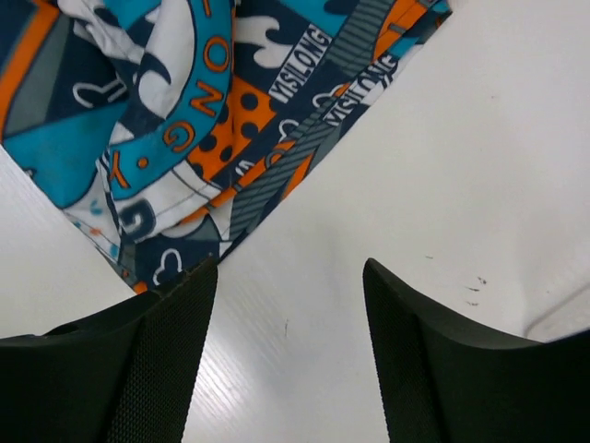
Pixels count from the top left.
> From where the camera stands, is point (195, 271) or point (299, 269) closer?
point (195, 271)
> Point (195, 271) and point (299, 269): distance (centimetres)?
16.7 cm
> what depth is point (499, 79) at
Use centimetres.
28.3 cm
> Which one is farther, camera-wise: point (114, 49) or point (482, 266)?
point (482, 266)
> How far does point (215, 307) lie from the point of view of this shot (centimetres)?
28.0 cm
> Could you estimate how far point (489, 340) is from the camera (centimetres)?
6.8 cm
> How far would I have to move to get from point (489, 340) to point (215, 307) in a straight line (centimetres)?
24.0 cm
> Give an estimate of the distance between point (499, 79) and point (114, 49). Use centimetres.
27.4 cm
